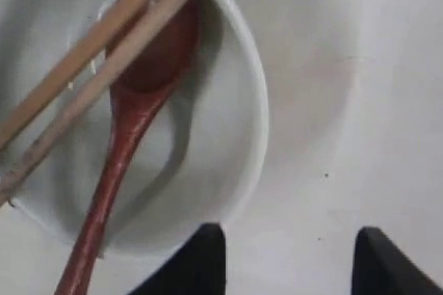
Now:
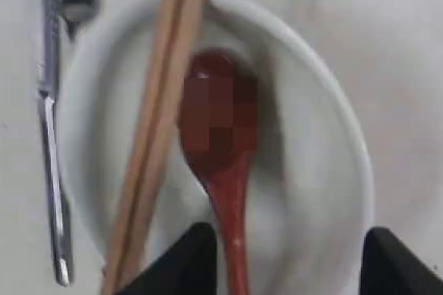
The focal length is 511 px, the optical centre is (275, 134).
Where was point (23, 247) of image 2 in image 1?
out of view
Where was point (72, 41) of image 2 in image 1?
out of view
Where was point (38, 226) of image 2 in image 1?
out of view
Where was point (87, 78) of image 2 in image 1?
out of view
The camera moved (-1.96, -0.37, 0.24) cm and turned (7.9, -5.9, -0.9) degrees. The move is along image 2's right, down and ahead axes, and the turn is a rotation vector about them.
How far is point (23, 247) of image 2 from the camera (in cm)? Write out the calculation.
Same point in image 1: out of view, so can't triangulate
Depth: about 31.5 cm
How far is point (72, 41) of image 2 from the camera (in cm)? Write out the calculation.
Same point in image 1: out of view, so can't triangulate
Depth: about 26.0 cm
